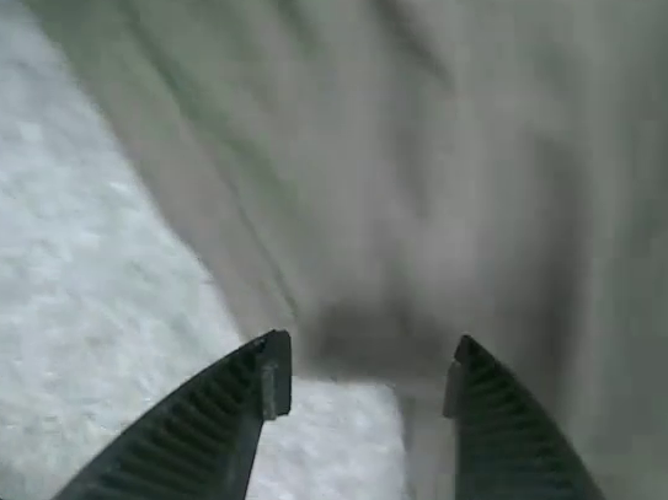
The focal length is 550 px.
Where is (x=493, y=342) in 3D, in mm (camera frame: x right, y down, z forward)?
(48, 27, 165)

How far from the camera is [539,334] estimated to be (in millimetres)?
163

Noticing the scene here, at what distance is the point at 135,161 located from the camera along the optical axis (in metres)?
0.142

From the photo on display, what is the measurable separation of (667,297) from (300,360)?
0.349 ft

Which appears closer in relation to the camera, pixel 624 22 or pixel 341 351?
pixel 624 22

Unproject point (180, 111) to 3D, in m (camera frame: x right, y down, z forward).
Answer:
(-0.037, -0.034, 0.136)

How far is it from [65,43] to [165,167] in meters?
0.035

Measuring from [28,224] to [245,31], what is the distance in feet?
0.263

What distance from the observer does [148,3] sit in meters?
0.124

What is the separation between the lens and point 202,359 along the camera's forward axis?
0.565ft

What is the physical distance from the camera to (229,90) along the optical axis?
0.133 m

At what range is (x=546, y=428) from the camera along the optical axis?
0.316ft

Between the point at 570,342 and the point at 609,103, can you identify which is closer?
the point at 609,103

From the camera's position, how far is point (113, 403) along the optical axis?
0.182 meters

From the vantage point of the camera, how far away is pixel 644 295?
0.156 metres

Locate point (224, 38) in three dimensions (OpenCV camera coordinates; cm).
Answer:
(-2.5, -4.8, 12.8)

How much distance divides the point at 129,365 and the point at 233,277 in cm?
4.9

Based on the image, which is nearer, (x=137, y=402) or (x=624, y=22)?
(x=624, y=22)

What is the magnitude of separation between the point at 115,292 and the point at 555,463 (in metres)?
0.125

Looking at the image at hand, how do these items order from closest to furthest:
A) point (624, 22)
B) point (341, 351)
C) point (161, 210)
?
1. point (624, 22)
2. point (161, 210)
3. point (341, 351)

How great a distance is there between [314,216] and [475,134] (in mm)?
46

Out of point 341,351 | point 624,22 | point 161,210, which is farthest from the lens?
point 341,351

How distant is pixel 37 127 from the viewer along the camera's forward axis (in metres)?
0.139
